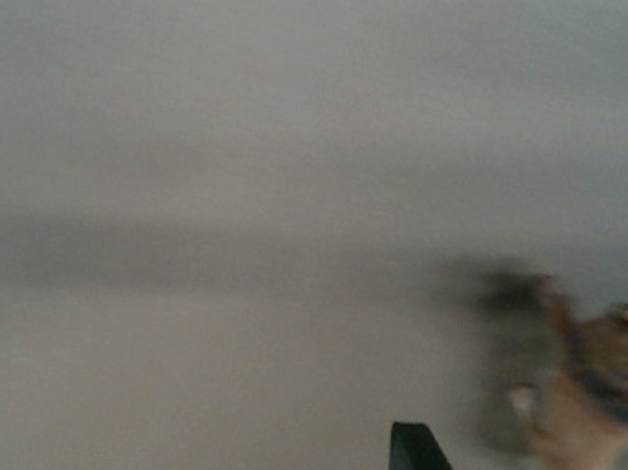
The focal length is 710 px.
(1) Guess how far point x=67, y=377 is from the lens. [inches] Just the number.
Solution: 12.1
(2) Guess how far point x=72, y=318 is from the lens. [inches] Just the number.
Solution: 11.7
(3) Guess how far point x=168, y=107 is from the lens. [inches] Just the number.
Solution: 10.4
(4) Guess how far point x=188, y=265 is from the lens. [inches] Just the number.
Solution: 11.3
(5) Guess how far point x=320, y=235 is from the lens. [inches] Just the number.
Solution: 11.2
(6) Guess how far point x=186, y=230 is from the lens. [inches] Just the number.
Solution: 11.1
